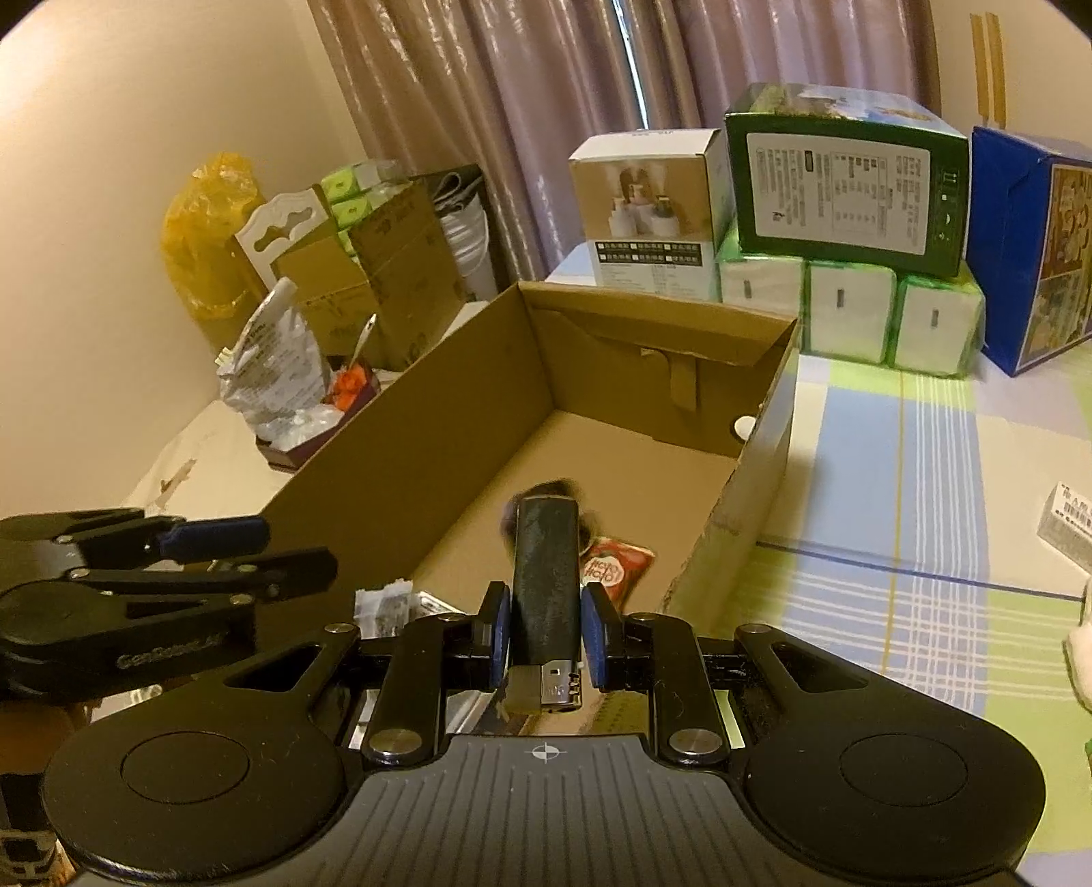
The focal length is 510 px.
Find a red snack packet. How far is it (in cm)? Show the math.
Pixel: (615, 565)
Endpoints: (588, 550), (636, 581)
Apparent size = √((636 - 588)² + (581 - 550)²) = 57 px
Physical size ≈ 3.8 cm
Distance = focal length × physical size / apparent size = 510 × 3.8 / 57 = 34.0 cm
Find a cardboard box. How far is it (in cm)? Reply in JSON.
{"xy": [839, 174], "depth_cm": 29.9}
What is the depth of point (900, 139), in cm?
25.0
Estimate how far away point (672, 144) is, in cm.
39.5
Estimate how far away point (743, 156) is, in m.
0.329
